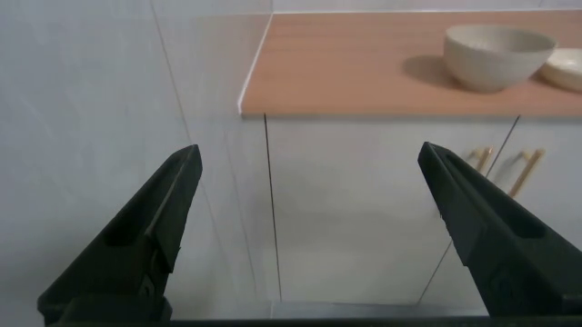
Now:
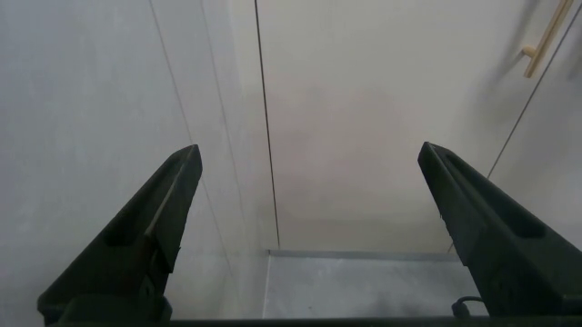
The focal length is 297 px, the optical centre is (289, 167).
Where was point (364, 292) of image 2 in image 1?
out of view
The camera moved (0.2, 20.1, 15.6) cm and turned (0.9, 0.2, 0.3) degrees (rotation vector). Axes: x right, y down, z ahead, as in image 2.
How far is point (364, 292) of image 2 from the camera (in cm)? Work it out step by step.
Same point in image 1: out of view, so can't triangulate
Depth by eye: about 74.8 cm
